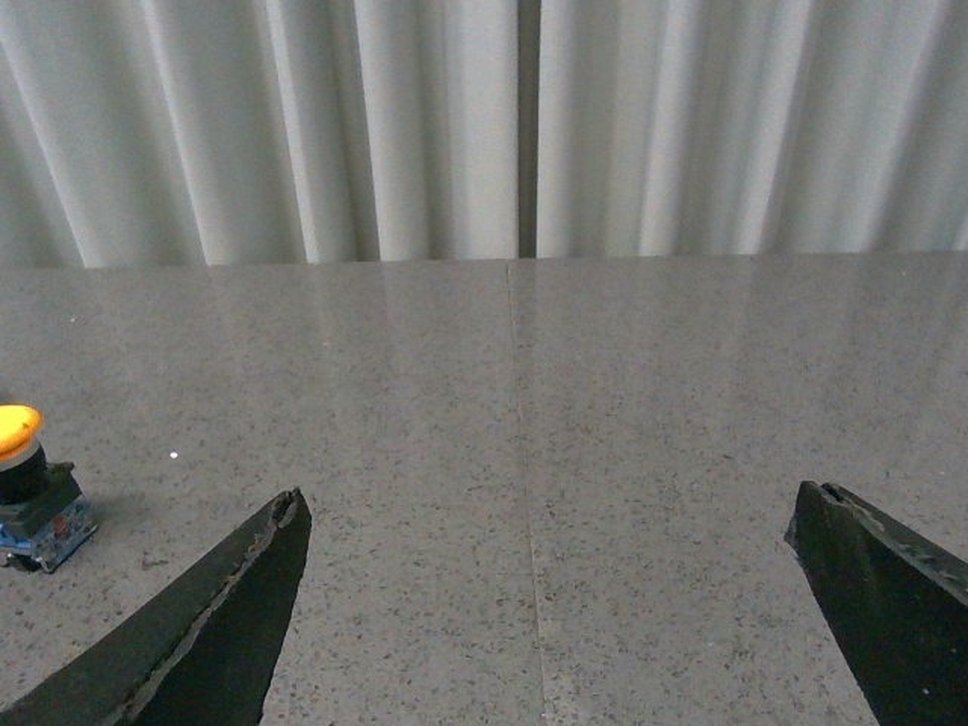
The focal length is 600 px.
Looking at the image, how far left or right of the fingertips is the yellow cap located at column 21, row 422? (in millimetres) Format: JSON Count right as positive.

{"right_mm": -215}

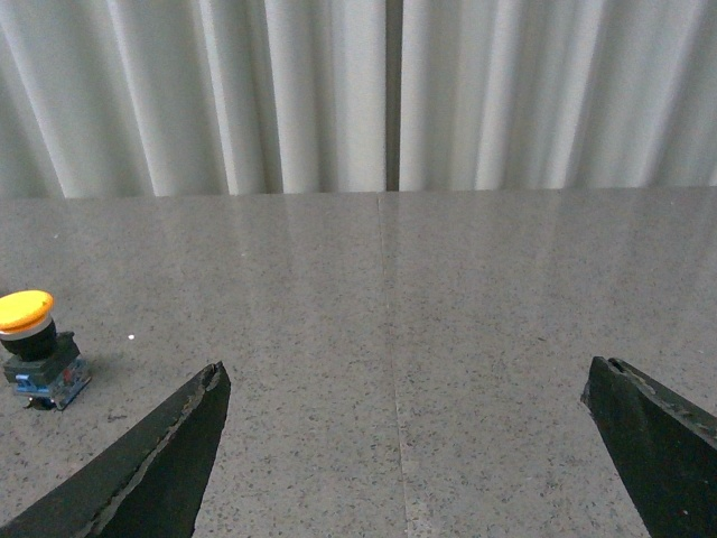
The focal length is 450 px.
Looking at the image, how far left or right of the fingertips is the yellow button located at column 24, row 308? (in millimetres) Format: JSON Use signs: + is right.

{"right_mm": -215}

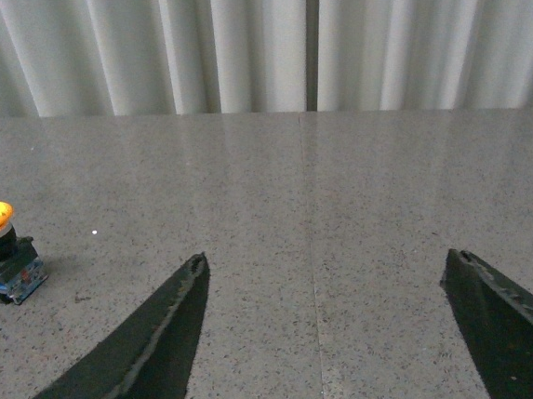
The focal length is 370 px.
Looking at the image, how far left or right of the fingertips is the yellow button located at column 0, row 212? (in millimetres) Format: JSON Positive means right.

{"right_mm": -215}

